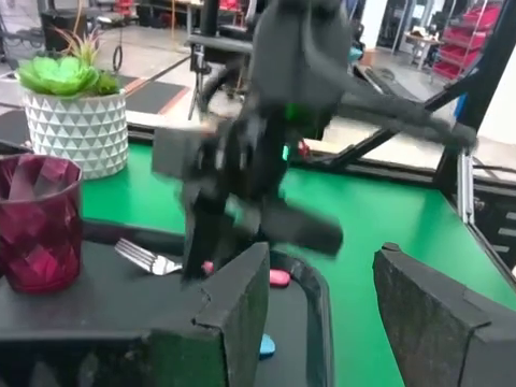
- If the gripper drifted off the cup @ (20, 189) and ended up over the fork @ (152, 262), which way did it drift, left or right?
- Right.
- To bring the fork @ (152, 262) toward the cup @ (20, 189), should the gripper drag it rightward in the image?
- No.
- Turn the image a quarter turn anticlockwise: which of the cup @ (20, 189) or the fork @ (152, 262) is then nearer the right-hand edge?
- The fork.
